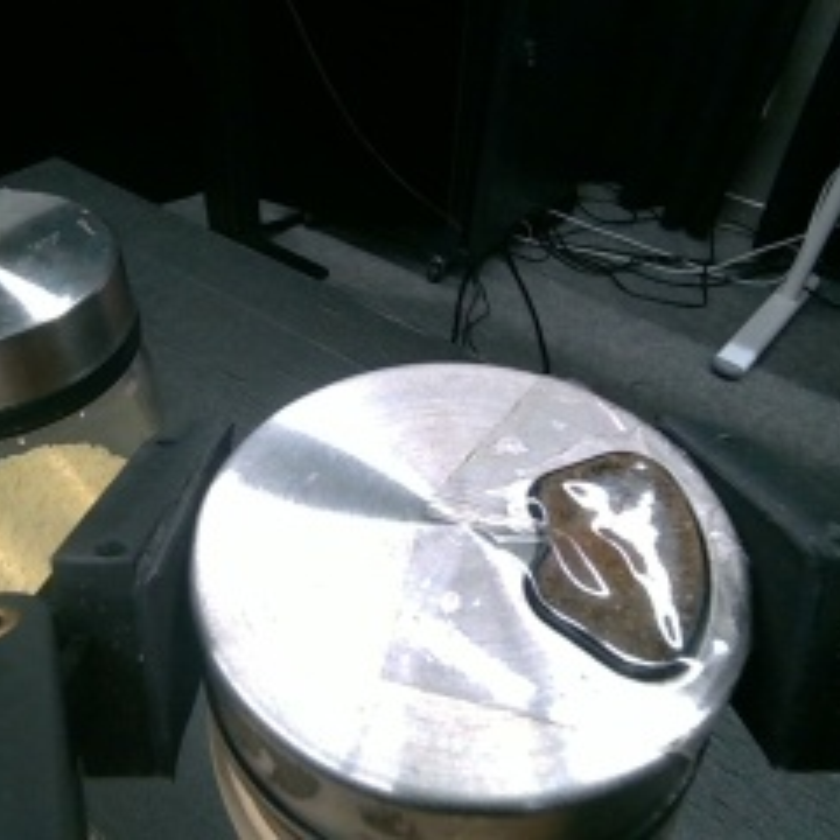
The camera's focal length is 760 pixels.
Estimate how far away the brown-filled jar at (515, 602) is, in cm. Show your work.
Real size ≈ 5.2 cm
Endpoints: (194, 602), (750, 602)
Size in pixels = 750 − 194 = 556 px
Distance from the camera = focal length × real size ÷ size in pixels = 760 × 5.2 ÷ 556 = 7.1 cm
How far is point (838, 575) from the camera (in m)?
0.068
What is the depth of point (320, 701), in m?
0.064
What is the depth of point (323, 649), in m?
0.068
